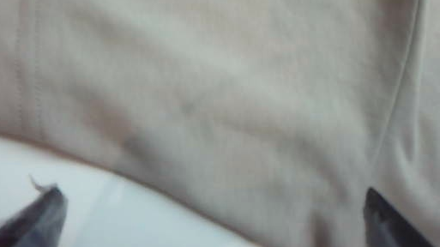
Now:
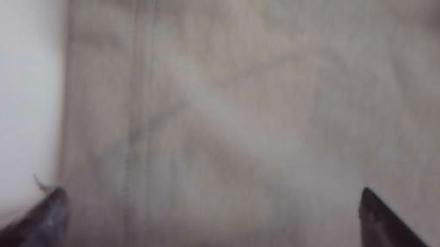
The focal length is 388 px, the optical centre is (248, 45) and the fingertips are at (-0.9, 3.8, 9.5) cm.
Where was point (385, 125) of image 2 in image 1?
[261, 9]
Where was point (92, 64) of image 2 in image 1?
out of view
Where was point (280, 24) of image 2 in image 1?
out of view
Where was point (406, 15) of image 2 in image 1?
out of view
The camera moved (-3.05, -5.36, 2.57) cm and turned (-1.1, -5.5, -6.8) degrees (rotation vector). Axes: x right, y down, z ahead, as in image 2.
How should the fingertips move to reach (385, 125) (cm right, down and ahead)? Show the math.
In image 1: (261, 9)
Lens distortion: small
Corrected for the turn = (261, 9) rotated by (1.1, 5.5, 6.8) degrees = (303, 5)
Disparity in y = 5 - 125 = -120 px
Pixels from centre = 5 - 45 = -40 px
Depth = (focal length * move down - pixels from centre * move ahead) / disparity = (388 * (-5.36) - (-40) * 2.57) / (-120) = (-2079.68 - (-102.8)) / (-120) = -1976.88 / (-120) = 16.5 cm
Right of the camera = (x - centre x) * depth / focal length = (385 - 248) * 16.5 / 388 = 5.8 cm
Down from the camera = (y - centre y) * depth / focal length = (125 - 45) * 16.5 / 388 = 3.4 cm
From the fingertips = (right, down, depth) - fingertips = (5.8, 3.4, 16.5) - (-0.9, 3.8, 9.5) = (6.7, -0.4, 7.0) cm
Would closing now pinch that exact spot? no
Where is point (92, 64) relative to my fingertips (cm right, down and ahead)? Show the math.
In image 1: out of view, so can't triangulate
Depth by eye ≈ 12.9 cm
Right of the camera = (x - centre x) * depth / focal length = (92 - 248) * 12.9 / 388 = -5.2 cm
Down from the camera = (y - centre y) * depth / focal length = (64 - 45) * 12.9 / 388 = 0.6 cm
From the fingertips = (right, down, depth) - fingertips = (-5.2, 0.6, 12.9) - (-0.9, 3.8, 9.5) = (-4.3, -3.2, 3.4) cm
Would closing now pinch that exact spot? no
